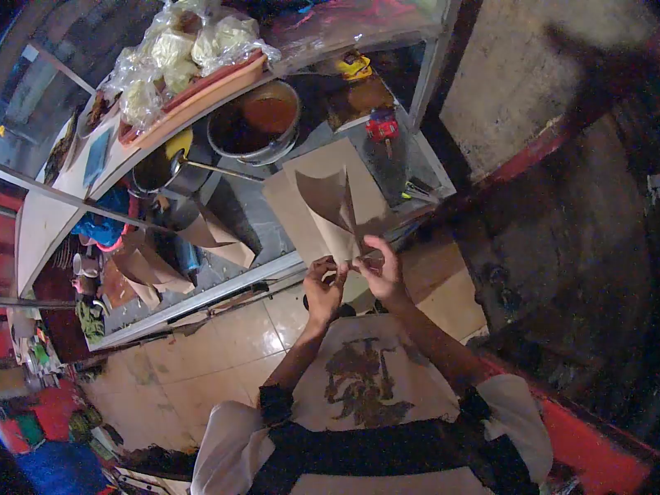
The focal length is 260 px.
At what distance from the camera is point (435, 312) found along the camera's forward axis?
1.443 metres

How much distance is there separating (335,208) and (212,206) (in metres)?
0.381

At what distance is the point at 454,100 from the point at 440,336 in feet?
2.013

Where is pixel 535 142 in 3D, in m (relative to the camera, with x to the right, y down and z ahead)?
(0.441, -0.223, 0.379)

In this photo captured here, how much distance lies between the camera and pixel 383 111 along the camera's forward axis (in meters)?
0.616

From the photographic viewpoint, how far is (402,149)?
1.983ft

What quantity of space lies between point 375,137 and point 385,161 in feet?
0.249

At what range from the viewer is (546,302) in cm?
115.4

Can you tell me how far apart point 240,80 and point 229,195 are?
39.7 cm

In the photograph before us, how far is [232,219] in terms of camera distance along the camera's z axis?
620 millimetres

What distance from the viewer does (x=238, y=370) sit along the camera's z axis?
5.061 feet

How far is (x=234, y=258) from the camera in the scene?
608 mm

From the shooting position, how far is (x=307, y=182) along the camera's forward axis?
17.28 inches

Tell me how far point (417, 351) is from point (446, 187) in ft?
1.339

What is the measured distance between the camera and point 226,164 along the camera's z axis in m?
0.652

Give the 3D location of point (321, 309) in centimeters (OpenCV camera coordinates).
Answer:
(-1.5, 10.5, 42.6)

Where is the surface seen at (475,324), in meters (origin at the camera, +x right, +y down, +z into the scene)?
(0.969, 0.524, 1.458)
